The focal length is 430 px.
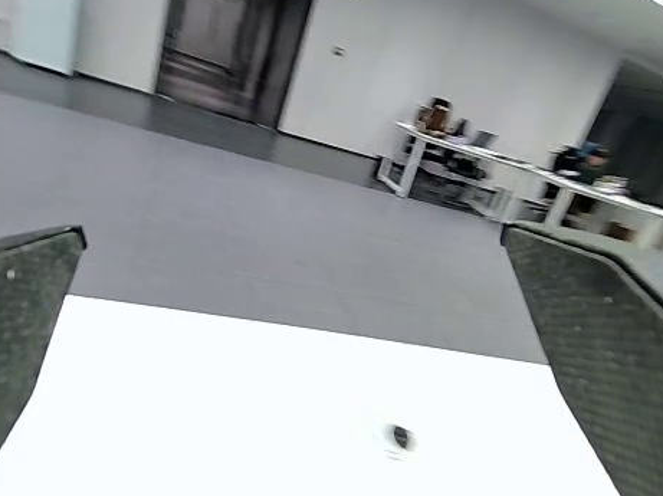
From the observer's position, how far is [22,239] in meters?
0.078

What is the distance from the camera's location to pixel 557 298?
0.080m

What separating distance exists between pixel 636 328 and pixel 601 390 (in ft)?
0.045

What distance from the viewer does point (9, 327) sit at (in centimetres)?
7.4

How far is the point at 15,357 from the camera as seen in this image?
7.7cm

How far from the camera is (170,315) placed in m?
0.468

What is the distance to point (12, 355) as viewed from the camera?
0.076m

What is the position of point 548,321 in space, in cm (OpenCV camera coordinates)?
(4.1, 1.4, 8.3)

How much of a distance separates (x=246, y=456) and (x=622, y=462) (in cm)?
32.5

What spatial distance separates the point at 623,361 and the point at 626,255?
16 millimetres

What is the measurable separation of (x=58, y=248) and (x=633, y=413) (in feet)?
0.339

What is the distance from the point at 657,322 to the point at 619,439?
0.021m

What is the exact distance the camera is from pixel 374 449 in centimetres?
39.5

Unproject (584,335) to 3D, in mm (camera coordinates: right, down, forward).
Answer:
(42, 14, 74)

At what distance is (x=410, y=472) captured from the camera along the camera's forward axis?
1.263 ft

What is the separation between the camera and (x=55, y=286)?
87mm

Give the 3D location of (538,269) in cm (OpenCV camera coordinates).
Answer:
(4.0, 0.4, 8.6)
